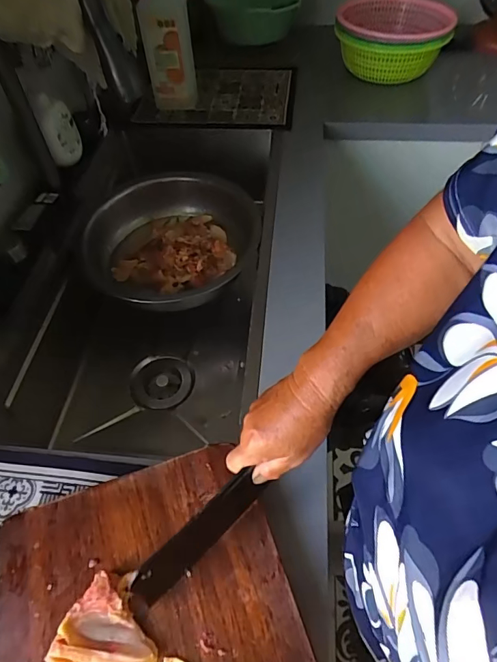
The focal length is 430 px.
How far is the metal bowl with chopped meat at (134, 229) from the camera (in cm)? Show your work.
Edges: (81, 242), (259, 242)
Actual size: about 35.0 cm
Size in pixels = 259 - 81 = 178 px
Depth = focal length * actual size / size in pixels = 430 * 35.0 / 178 = 84.6 cm
